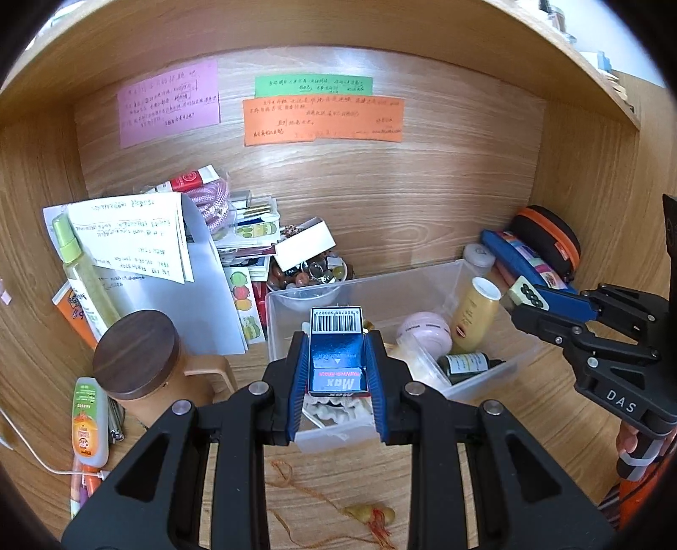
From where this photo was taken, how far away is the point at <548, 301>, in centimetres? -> 14.0
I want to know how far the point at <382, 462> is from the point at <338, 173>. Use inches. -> 13.5
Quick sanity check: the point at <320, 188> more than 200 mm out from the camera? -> yes
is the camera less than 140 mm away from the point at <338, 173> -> no
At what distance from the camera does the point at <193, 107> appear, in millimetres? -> 231
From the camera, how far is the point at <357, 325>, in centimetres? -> 12.7
